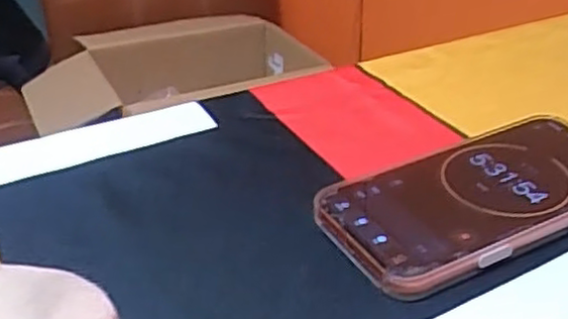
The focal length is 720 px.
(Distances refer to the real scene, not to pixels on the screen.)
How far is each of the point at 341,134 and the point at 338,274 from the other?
12.2cm

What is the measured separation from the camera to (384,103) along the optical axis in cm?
46.3

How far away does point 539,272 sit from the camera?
12.52 inches

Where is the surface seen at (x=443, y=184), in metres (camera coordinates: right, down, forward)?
(0.081, 0.013, 0.360)

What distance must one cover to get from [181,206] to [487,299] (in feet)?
0.523

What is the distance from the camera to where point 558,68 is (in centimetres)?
51.8

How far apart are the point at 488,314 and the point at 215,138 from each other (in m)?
0.204

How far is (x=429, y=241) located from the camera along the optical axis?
323 mm

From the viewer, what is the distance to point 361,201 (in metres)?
0.353

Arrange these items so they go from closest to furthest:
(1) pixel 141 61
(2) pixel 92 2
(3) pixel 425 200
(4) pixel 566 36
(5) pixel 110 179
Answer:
1. (3) pixel 425 200
2. (5) pixel 110 179
3. (4) pixel 566 36
4. (1) pixel 141 61
5. (2) pixel 92 2

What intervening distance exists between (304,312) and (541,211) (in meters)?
0.125

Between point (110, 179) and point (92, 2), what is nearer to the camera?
point (110, 179)

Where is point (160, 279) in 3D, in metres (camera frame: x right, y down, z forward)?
(-0.054, 0.053, 0.323)

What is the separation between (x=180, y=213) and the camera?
1.198ft

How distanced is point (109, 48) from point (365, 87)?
2.173ft

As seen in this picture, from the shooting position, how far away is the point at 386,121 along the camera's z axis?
1.449 ft

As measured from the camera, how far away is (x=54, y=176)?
40.2 centimetres

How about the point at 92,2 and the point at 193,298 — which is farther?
the point at 92,2

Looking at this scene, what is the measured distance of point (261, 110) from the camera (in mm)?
460

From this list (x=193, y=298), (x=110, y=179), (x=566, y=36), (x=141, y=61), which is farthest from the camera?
(x=141, y=61)

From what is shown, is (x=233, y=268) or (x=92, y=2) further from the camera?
(x=92, y=2)

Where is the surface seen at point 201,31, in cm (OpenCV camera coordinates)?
(-12.4, -19.2, 108.6)
